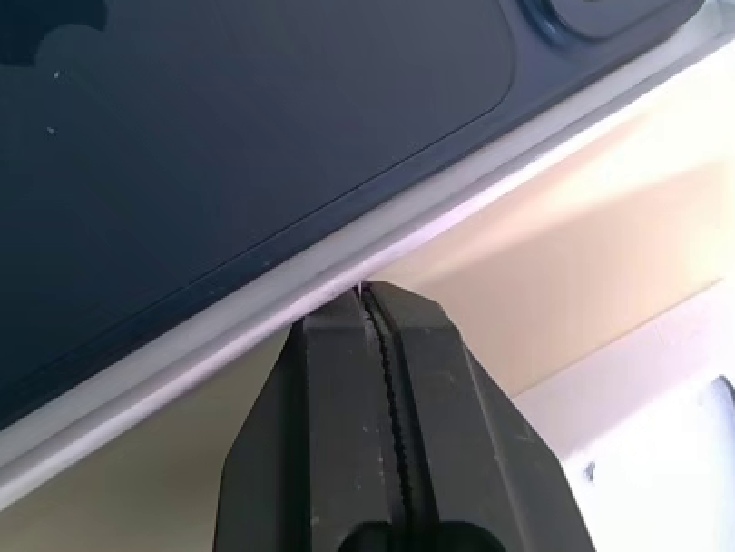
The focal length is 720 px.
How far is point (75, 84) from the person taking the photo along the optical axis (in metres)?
0.073

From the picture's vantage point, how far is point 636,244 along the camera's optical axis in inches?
5.17

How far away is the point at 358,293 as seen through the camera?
0.089 metres

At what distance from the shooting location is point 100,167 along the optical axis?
0.245ft

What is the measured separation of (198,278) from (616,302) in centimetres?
8.2

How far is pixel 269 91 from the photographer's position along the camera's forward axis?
8.2cm

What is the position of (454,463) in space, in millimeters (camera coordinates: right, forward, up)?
(8, 65, -17)

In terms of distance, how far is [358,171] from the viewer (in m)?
0.088

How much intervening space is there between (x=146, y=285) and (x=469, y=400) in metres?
0.037

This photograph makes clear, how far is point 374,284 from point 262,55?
0.031m

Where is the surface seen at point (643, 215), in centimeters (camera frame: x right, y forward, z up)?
(4.8, 13.1, 1.1)

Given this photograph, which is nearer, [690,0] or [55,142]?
[55,142]

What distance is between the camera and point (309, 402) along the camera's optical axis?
2.70 inches

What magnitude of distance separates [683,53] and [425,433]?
8.0 cm

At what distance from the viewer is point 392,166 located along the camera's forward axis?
0.090 meters

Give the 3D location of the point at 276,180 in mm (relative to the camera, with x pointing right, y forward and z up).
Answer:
(-11, 84, 11)

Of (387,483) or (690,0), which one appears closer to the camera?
(387,483)

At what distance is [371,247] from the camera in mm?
90

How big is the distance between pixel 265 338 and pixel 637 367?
0.243ft

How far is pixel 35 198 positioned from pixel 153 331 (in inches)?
0.75
